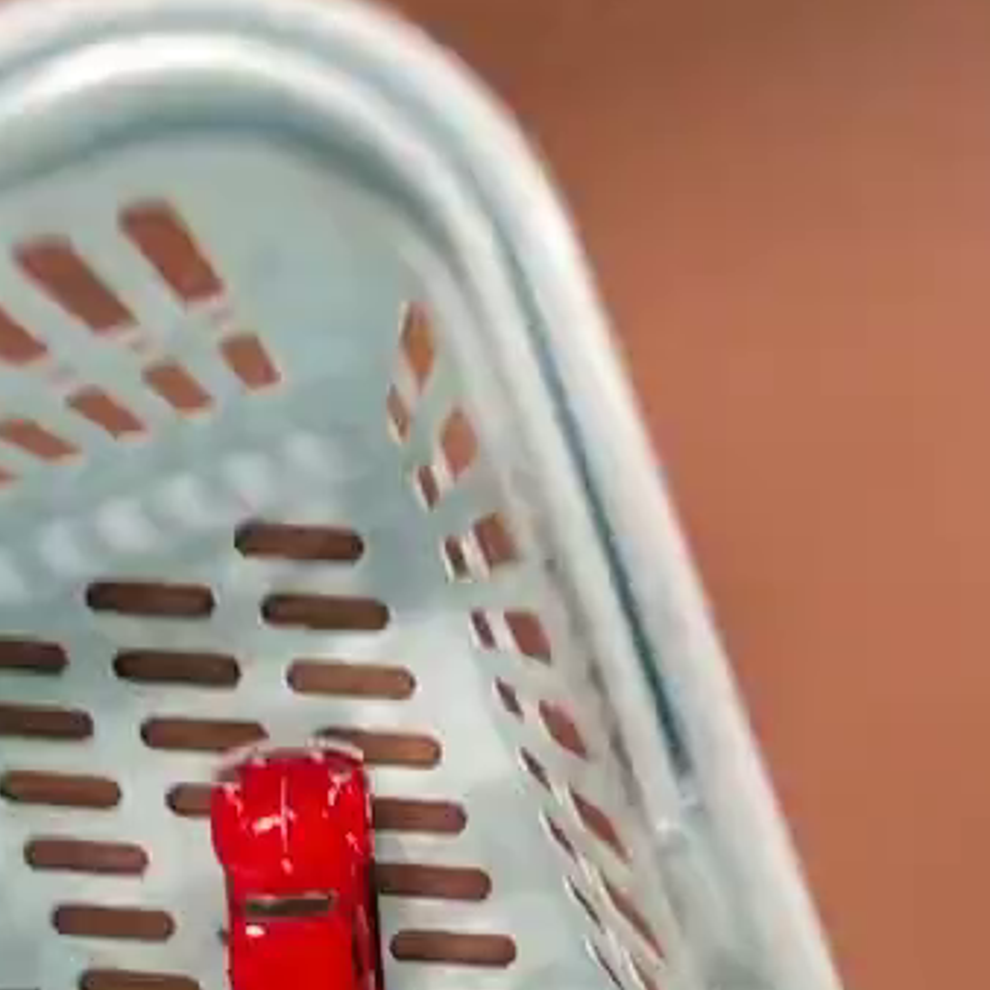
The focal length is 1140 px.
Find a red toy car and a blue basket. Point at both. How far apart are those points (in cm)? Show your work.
Red toy car: pixel (291, 836), depth ≈ 30.8 cm
Blue basket: pixel (71, 393), depth ≈ 26.8 cm
Offset across the image ≈ 12.0 cm
Depth offset = 30.8 - 26.8 = 4.0 cm
Distance = sqrt(offset across the image^2 + depth offset^2) = sqrt(12.0^2 + 4.0^2) = 12.6 cm
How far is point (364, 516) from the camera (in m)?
0.34
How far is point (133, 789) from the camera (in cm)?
34.2
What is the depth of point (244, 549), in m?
0.34
